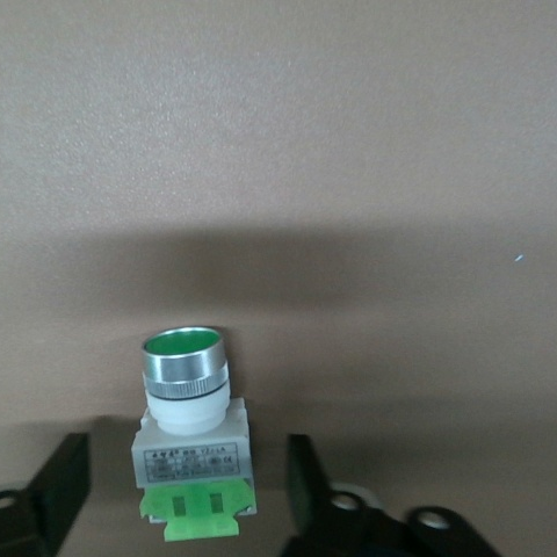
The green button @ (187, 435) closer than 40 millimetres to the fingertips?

Yes

